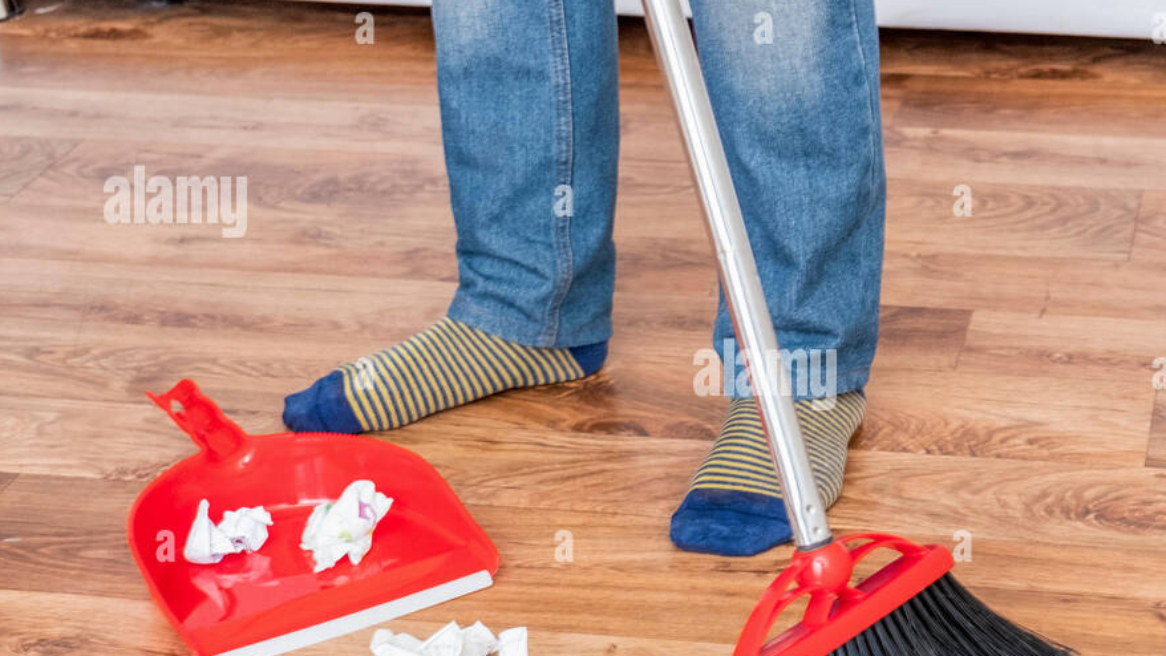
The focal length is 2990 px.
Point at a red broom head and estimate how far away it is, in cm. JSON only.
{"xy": [824, 610], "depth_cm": 184.5}
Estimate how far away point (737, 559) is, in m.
2.15
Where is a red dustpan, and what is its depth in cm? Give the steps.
Location: (279, 567)
Edge pixels: (130, 523), (499, 561)
Span in pixels = √((499 − 130)² + (561 − 523)²) = 371 px
True span ≈ 26.5 cm
Distance = focal length × true span ÷ span in pixels = 2990 × 26.5 ÷ 371 = 213.6 cm
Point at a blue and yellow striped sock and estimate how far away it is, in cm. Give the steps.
Location: (430, 380)
Edge pixels: (286, 410), (607, 345)
Span in pixels = √((607 − 286)² + (410 − 345)²) = 328 px
True span ≈ 25.8 cm
Distance = focal length × true span ÷ span in pixels = 2990 × 25.8 ÷ 328 = 235.2 cm
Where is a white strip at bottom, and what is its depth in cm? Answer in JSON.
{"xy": [351, 623], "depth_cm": 208.8}
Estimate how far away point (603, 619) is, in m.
2.09
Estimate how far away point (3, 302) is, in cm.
258.9
